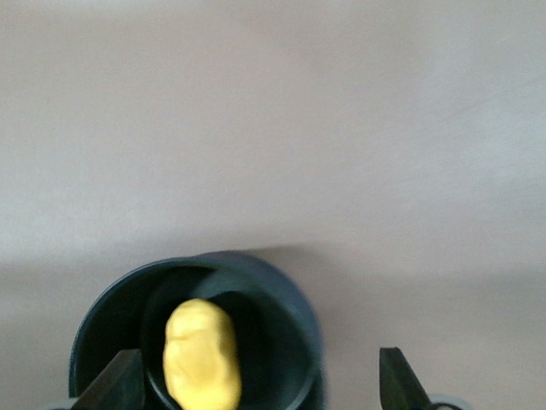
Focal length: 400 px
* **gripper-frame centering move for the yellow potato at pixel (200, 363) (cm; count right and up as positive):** -4.8, -6.0
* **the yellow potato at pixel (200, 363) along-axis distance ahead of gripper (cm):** 10.7
